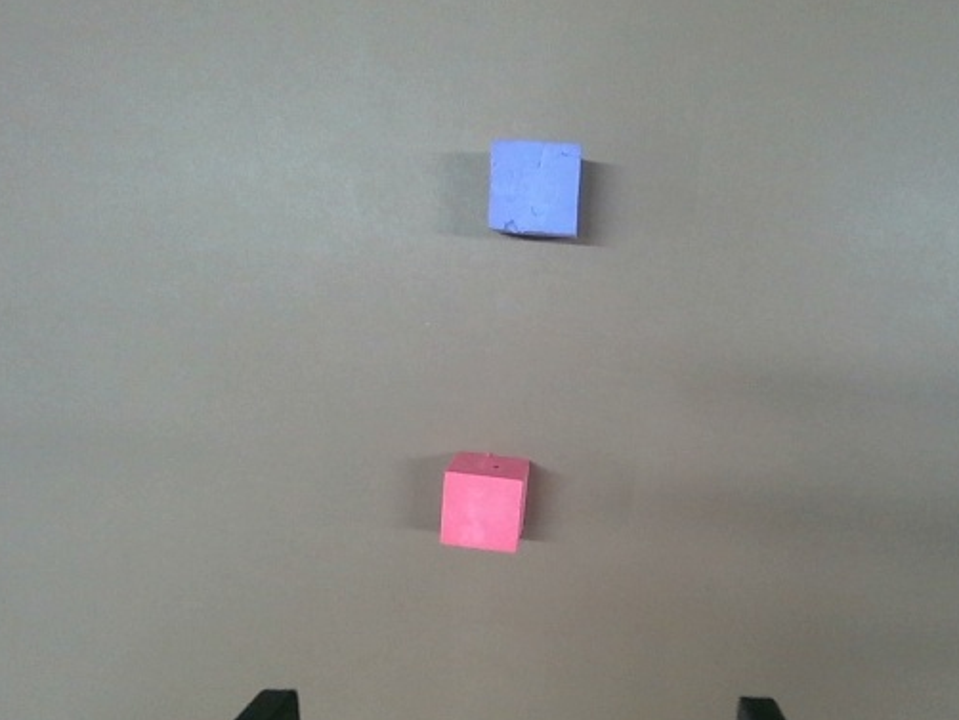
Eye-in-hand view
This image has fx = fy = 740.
Imagine sliding the purple-blue cube seen at (533,188) to where the red-pink cube seen at (484,505) is: how far left/right, up/down and forward/back does it go, by the camera's axes?
Left: 4.0 cm / down: 22.1 cm / forward: 5.8 cm.
Is the red-pink cube seen at (484,505) narrow enough to fit between fingers with a 10 cm opening? Yes or no?
Yes.
